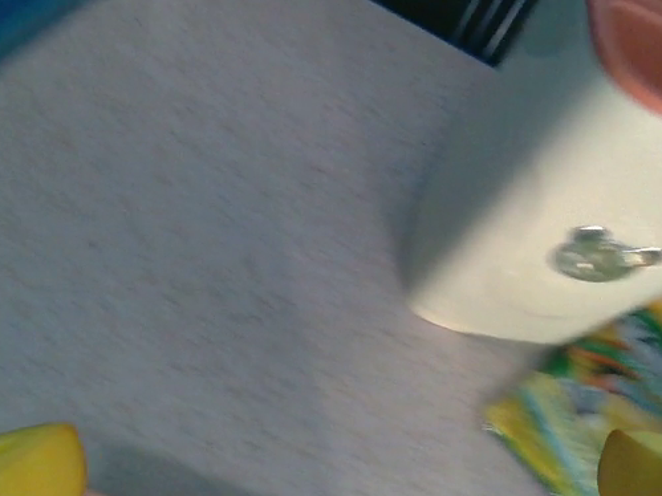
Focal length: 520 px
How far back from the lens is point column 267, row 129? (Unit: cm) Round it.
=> 40 cm
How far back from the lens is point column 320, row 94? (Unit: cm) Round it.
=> 43 cm
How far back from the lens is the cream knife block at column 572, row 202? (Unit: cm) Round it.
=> 22 cm
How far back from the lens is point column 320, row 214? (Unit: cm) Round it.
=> 37 cm
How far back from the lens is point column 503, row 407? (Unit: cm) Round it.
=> 31 cm
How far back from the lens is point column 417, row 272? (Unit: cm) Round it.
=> 33 cm
